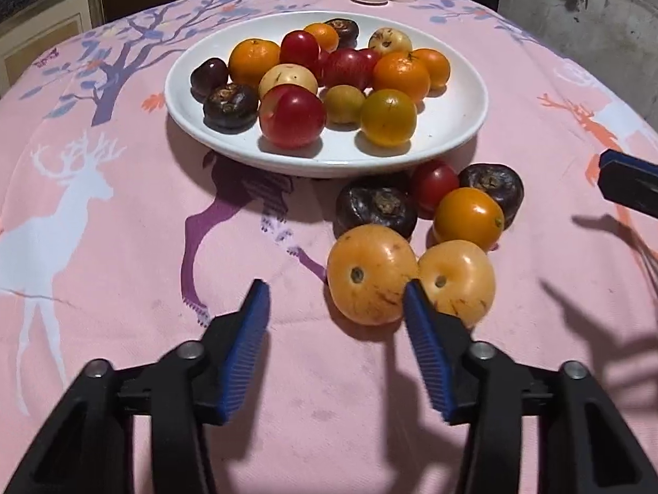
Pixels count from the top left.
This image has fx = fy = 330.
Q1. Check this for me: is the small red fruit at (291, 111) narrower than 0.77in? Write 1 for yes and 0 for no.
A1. 0

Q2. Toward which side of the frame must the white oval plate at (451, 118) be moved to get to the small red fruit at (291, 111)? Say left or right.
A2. left

